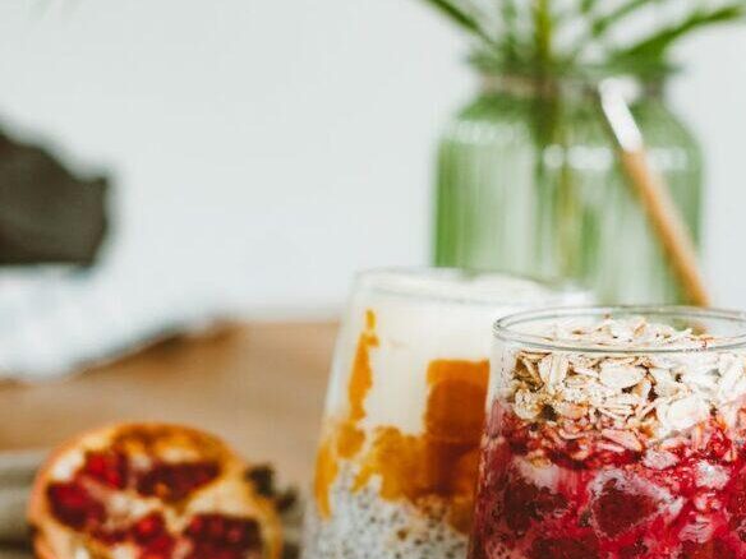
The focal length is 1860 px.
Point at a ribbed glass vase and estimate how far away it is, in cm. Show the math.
Location: (560, 189)
Opposite edges: (440, 158), (698, 222)
Size in pixels = √((698 - 440)² + (222 - 158)²) = 266 px
Real size ≈ 10.4 cm
Depth = focal length · real size / size in pixels = 1860 · 10.4 / 266 = 72.7 cm
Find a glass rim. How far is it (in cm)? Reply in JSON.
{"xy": [641, 310], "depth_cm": 49.4}
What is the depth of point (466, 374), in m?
0.51
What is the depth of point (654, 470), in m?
0.44
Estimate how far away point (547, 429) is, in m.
0.45
